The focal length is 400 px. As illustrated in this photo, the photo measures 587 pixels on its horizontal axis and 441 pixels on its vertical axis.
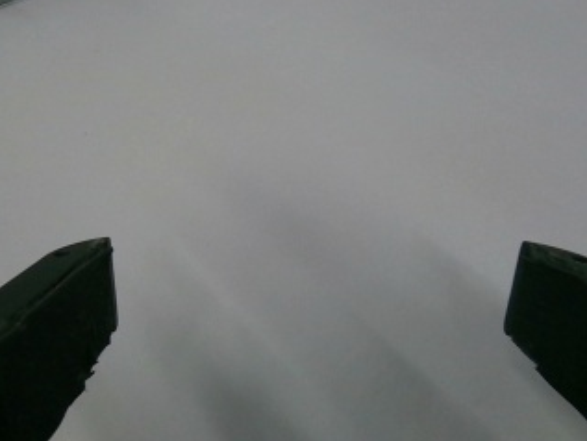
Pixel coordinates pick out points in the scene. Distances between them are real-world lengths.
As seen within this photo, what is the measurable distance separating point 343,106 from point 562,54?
0.122 metres

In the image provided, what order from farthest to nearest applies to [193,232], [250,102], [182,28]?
[182,28] > [250,102] > [193,232]

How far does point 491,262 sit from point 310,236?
0.209 feet

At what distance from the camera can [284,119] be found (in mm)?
189

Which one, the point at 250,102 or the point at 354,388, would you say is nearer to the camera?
the point at 354,388

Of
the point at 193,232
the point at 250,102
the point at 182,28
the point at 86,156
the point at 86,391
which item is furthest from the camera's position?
the point at 182,28

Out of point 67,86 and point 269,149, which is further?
point 67,86

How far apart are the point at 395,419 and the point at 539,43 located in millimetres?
214

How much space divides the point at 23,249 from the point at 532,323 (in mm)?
166

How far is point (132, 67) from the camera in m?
0.217

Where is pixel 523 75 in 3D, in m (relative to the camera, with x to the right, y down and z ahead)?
(0.114, -0.073, 0.207)

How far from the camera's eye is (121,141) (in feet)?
0.597

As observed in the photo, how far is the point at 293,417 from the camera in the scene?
11.4 cm

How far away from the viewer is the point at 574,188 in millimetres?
163

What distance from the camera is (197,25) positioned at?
0.797 feet

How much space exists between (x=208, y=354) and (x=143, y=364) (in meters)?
0.020

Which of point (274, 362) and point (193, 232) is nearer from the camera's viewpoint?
point (274, 362)

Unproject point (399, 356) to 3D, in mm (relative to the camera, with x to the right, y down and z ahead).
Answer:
(32, 41, 124)

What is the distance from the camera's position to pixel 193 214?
0.157 metres

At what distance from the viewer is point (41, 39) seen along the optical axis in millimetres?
238

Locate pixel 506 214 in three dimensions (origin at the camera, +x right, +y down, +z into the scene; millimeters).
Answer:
(80, -2, 156)

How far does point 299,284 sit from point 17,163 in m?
0.141

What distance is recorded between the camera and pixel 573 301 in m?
0.076
